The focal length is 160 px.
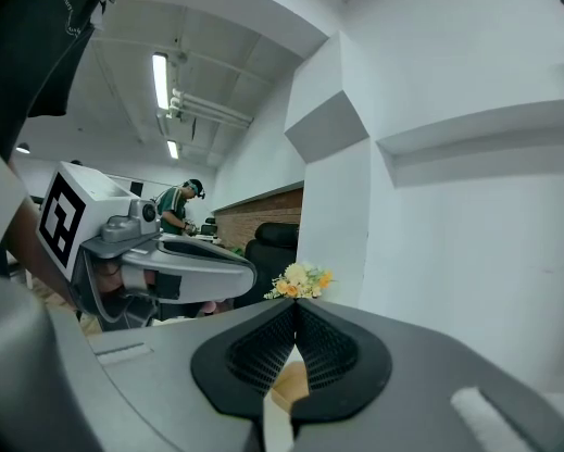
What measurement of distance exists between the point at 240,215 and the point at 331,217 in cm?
207.3

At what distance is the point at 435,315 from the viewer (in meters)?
0.393

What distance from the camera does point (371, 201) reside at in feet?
1.652

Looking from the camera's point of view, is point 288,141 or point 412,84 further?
point 288,141

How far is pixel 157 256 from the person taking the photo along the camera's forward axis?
10.0 cm

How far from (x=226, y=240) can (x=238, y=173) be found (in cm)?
143.9

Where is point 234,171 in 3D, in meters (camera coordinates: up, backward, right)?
(0.964, -2.758, -0.856)

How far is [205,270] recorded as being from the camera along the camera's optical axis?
0.345ft

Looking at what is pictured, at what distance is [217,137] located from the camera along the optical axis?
345.1 centimetres

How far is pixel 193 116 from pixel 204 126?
50.4cm

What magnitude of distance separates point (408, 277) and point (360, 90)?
772 mm

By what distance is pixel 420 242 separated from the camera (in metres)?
0.482

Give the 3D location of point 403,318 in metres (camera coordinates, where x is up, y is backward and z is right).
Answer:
(-0.369, -0.491, 0.463)

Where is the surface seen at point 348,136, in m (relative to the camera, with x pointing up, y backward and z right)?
(0.364, -0.574, 0.265)

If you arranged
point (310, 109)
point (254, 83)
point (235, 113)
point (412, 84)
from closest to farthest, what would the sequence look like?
1. point (412, 84)
2. point (310, 109)
3. point (254, 83)
4. point (235, 113)

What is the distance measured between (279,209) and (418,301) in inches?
48.62

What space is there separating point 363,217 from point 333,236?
6.09 inches

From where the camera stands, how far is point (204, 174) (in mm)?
5085

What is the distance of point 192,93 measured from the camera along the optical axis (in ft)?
6.941

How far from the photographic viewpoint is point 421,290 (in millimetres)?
455

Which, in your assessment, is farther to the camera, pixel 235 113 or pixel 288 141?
pixel 235 113

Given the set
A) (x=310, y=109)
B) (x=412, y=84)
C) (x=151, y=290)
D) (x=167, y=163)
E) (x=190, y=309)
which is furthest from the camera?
(x=167, y=163)

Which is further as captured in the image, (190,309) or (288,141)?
(288,141)
